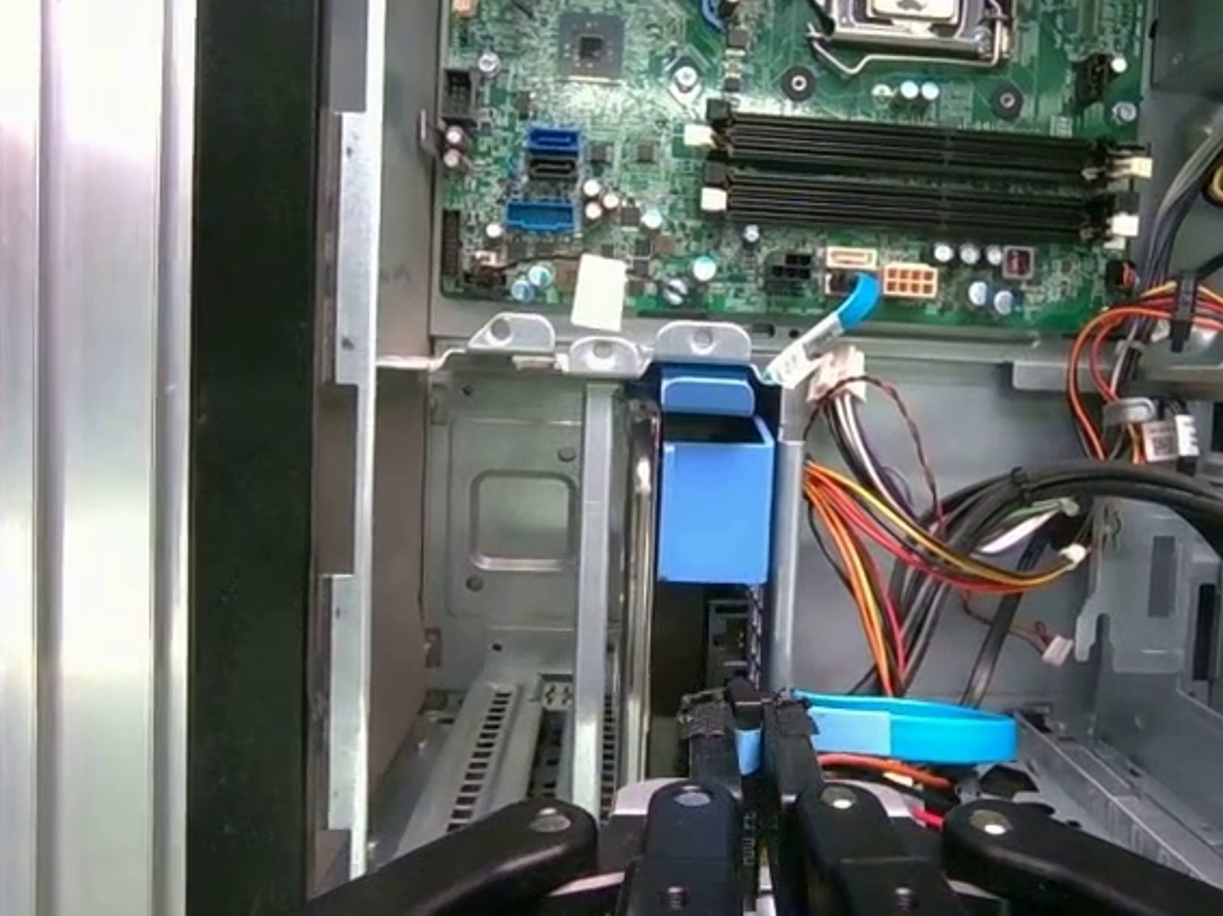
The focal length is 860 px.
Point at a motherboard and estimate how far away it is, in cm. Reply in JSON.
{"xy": [750, 93], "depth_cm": 29.6}
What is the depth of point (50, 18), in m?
0.291
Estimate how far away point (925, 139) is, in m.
0.296
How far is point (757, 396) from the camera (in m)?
0.165
